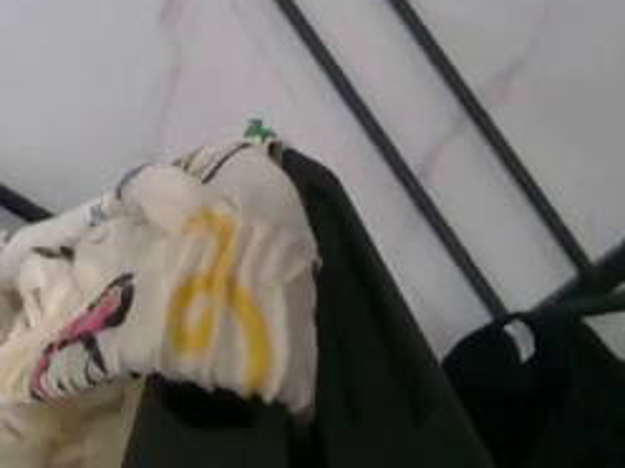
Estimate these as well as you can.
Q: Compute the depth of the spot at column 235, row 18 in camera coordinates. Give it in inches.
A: Approximately 41.4 inches.
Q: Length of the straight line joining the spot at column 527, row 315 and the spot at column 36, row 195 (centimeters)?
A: Around 58.0 centimeters, point to point.
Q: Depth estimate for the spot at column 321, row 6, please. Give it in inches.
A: 43.1 inches from the camera.
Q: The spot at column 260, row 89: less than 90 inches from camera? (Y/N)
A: Y
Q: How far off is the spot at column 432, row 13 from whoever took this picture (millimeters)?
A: About 1145 millimeters from the camera.
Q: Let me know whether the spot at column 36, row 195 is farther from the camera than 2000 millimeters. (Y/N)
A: N
